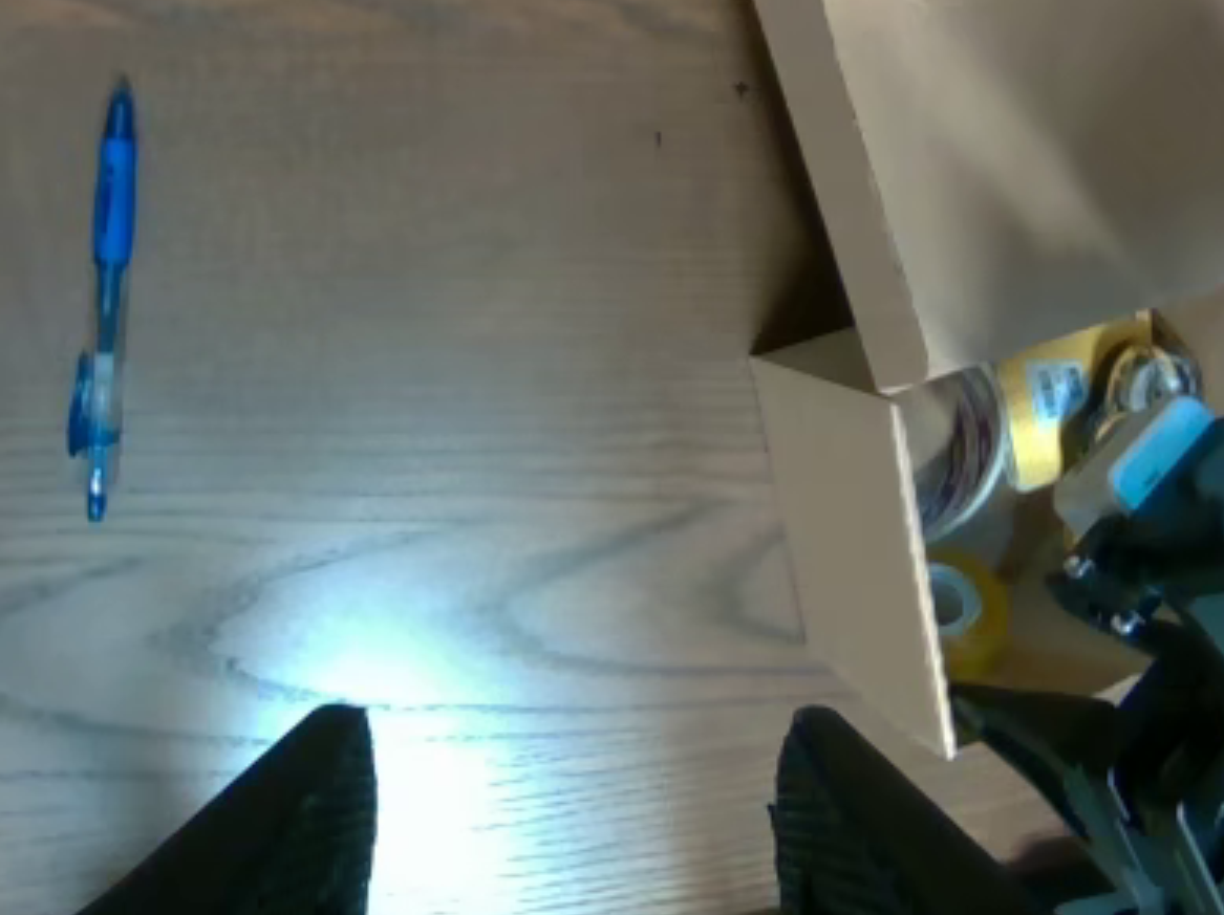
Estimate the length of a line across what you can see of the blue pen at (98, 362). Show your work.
True span: about 14.7 cm
Endpoints: (88, 520), (116, 84)
Span in pixels = sqrt((116 - 88)^2 + (520 - 84)^2) = 437 px
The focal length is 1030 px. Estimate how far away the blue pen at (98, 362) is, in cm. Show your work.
Depth = focal length * true span / span in pixels = 1030 * 14.7 / 437 = 34.6 cm
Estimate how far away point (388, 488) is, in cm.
38.1
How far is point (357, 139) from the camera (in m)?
0.356
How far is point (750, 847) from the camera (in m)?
0.453
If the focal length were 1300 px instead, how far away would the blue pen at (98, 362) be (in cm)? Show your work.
Depth = focal length * true span / span in pixels = 1300 * 14.7 / 437 = 43.7 cm
